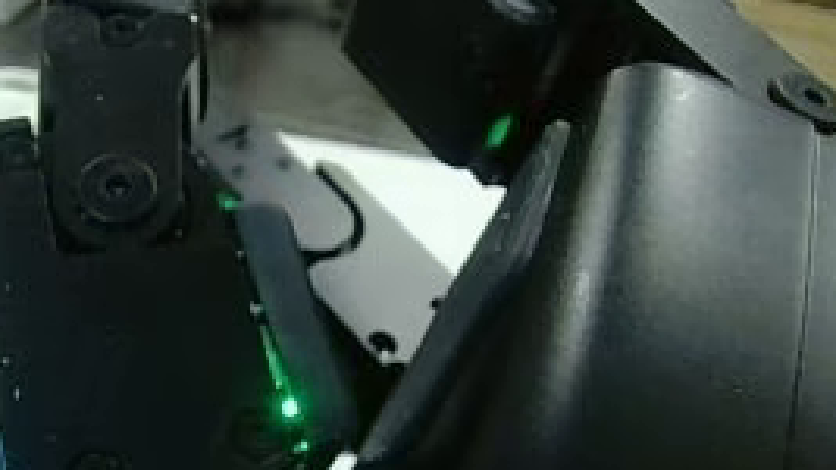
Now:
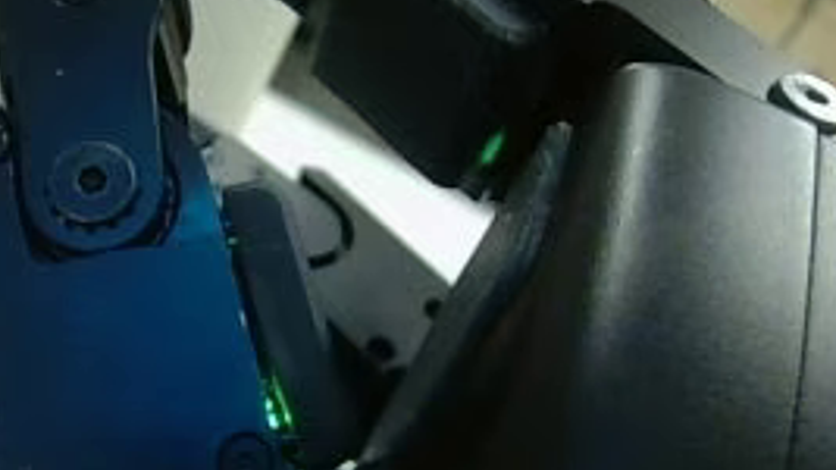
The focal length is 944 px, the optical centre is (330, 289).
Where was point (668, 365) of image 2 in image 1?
on the gripper
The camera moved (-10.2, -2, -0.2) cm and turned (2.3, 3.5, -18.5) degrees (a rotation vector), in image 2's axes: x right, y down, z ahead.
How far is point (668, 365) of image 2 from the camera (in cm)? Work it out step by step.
In image 1: it moves with the camera, so can't triangulate
Depth by eye: about 6.0 cm
